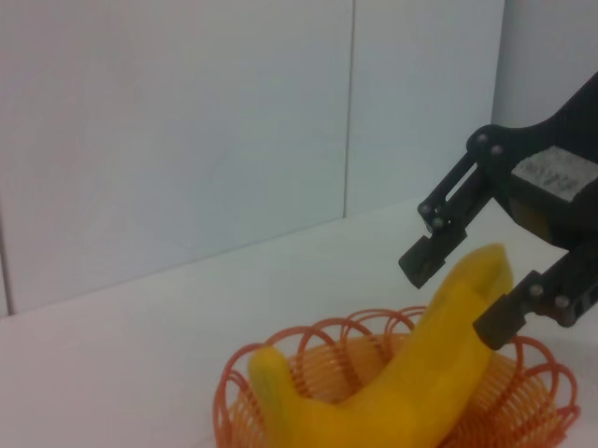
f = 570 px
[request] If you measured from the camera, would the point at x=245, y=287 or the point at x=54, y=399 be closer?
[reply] The point at x=54, y=399
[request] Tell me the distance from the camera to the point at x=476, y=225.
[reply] 67.3 centimeters
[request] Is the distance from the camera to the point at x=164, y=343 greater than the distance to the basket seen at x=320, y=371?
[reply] Yes
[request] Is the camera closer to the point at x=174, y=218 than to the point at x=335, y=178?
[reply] Yes
